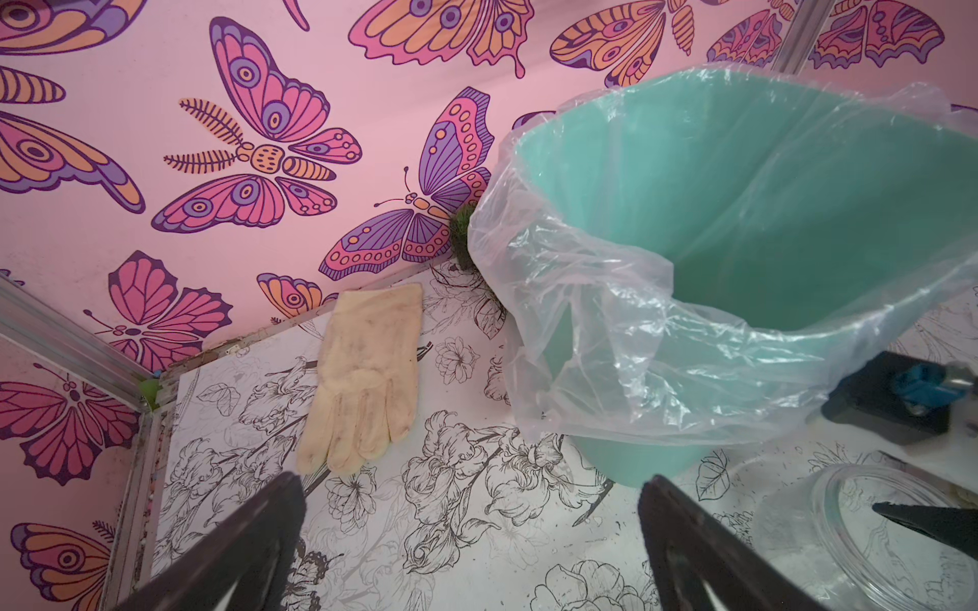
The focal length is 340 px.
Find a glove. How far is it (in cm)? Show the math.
Pixel: (365, 381)
Edges: (346, 476), (388, 288)
Size in the image = √((388 - 346)² + (476 - 288)²) = 193 px
Real size ≈ 24.5 cm
Depth = focal length × real size / size in the image = 340 × 24.5 / 193 = 43.2 cm
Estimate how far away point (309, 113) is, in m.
0.40
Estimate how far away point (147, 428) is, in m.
0.47
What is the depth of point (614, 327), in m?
0.14
